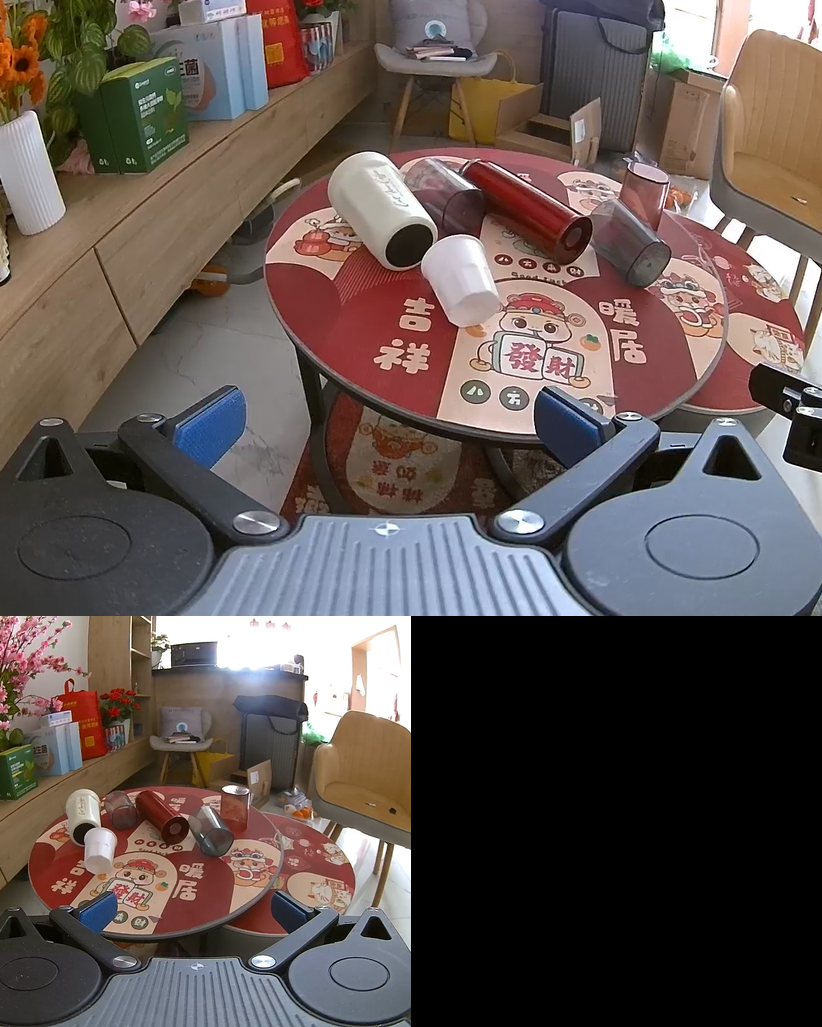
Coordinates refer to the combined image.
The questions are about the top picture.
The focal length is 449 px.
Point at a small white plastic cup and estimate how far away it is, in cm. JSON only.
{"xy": [459, 279], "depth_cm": 39.3}
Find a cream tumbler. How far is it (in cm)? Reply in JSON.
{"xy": [379, 210], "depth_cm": 45.6}
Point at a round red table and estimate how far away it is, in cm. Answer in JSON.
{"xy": [395, 357], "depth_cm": 38.4}
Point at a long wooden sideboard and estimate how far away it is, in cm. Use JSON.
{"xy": [96, 249], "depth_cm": 58.6}
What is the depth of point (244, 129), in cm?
97.0
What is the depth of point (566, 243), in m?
0.47
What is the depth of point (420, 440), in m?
0.79
